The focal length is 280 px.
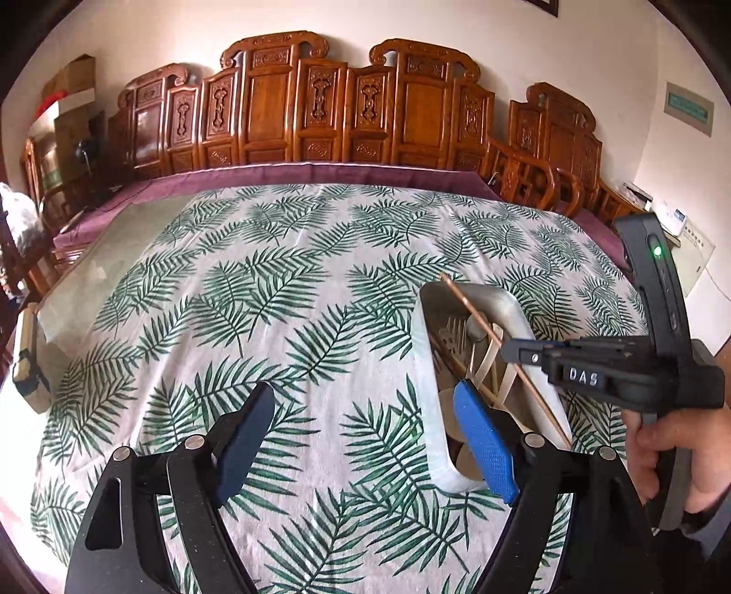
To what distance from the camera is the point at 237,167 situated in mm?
1050

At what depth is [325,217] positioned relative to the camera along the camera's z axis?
0.496 meters

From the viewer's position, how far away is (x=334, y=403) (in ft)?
0.817

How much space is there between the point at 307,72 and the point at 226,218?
96.6 centimetres

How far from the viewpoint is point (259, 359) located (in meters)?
0.273

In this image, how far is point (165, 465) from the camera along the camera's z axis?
0.061m

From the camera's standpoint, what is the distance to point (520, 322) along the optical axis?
10.94 inches

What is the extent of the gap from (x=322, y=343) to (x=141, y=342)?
233mm

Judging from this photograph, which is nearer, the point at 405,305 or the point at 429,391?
the point at 429,391

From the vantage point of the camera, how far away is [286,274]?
14.50 inches

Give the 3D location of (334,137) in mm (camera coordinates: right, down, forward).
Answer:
(-137, -769, 1070)

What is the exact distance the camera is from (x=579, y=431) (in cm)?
22.9

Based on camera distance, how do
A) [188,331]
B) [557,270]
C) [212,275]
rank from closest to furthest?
[188,331], [212,275], [557,270]

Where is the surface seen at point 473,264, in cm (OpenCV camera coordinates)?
(17.6, -7.6, 42.8)

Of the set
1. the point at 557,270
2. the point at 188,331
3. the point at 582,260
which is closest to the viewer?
the point at 188,331

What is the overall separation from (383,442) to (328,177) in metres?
0.971

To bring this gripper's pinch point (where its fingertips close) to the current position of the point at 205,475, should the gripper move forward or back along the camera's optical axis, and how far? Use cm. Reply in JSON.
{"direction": "back", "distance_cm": 7.0}

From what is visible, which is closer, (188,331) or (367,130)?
(188,331)

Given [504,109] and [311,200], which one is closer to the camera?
[311,200]

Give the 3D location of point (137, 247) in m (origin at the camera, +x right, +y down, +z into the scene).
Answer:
(-0.444, -0.123, 0.405)

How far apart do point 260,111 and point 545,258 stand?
1262 millimetres

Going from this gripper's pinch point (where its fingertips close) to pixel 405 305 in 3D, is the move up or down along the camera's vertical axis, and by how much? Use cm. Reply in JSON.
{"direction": "up", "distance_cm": 4.1}

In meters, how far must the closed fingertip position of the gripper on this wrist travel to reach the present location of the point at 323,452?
0.124

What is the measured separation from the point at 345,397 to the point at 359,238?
28.1 centimetres

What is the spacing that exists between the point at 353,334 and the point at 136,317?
0.300 metres

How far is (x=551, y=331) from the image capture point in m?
0.337

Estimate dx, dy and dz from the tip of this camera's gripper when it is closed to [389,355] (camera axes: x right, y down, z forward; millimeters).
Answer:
(25, 12, 162)
